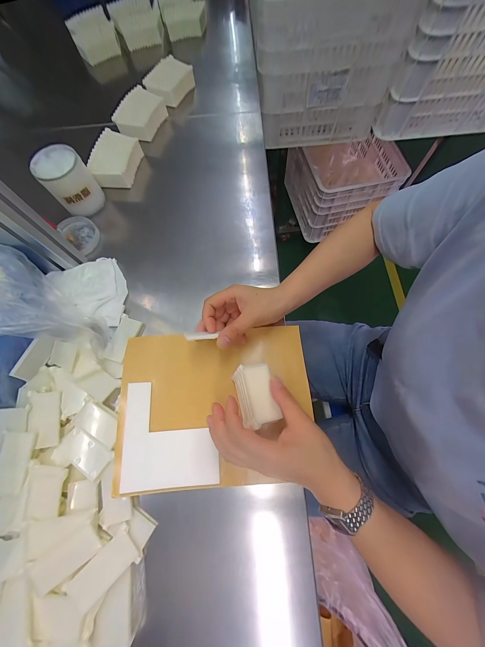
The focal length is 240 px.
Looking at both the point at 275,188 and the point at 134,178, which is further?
the point at 275,188

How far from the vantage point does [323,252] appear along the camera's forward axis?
1.255 ft

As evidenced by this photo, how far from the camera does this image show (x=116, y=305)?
41.4 cm

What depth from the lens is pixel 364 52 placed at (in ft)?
1.621

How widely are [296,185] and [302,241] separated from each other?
10.12 inches

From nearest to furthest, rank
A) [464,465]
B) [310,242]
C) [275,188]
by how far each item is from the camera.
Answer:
1. [464,465]
2. [310,242]
3. [275,188]

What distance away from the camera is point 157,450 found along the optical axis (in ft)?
1.094

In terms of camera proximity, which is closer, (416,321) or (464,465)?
(464,465)

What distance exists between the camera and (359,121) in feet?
2.181

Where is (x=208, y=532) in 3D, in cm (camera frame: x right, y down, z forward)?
(-5.3, 32.8, 37.9)

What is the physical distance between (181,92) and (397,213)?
66.3 centimetres

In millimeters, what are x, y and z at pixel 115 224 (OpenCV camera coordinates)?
(-297, -231, 563)

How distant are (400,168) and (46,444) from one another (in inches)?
50.45

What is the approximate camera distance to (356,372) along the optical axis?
50.8 centimetres

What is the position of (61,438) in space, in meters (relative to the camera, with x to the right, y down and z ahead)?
(-0.259, 0.164, 0.344)

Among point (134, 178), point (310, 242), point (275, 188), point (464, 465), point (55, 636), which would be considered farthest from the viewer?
point (275, 188)

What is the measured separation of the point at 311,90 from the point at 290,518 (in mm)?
893

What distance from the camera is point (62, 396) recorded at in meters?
0.350

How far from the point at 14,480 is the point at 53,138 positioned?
86.9 centimetres

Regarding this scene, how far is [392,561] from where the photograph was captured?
255 millimetres

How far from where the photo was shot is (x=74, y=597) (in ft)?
0.895

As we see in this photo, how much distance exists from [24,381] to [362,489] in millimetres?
473
